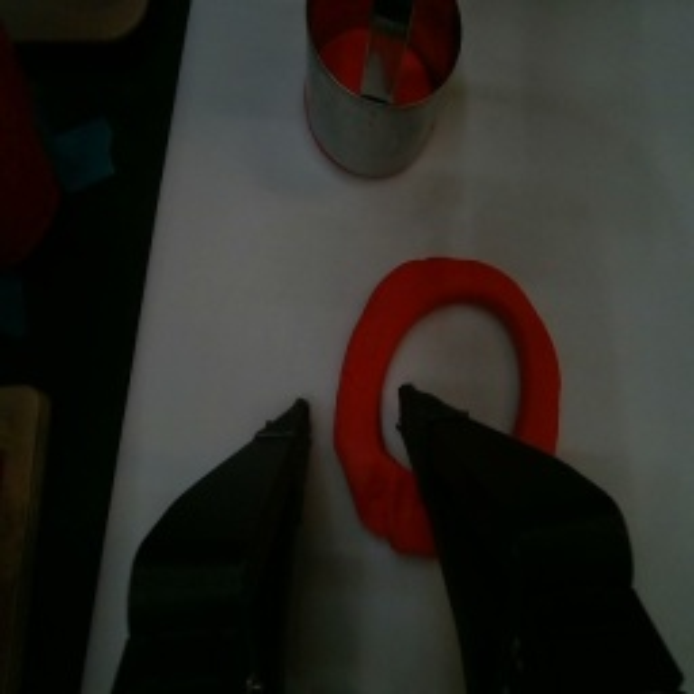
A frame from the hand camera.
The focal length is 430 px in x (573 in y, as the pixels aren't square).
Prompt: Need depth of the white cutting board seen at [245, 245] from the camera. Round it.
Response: 6 in.

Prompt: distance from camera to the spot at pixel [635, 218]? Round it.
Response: 7 in.

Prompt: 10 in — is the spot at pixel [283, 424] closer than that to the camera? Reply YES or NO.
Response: YES.

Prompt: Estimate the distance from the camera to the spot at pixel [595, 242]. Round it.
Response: 6 in.

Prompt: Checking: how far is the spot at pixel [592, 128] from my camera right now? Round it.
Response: 7 in.

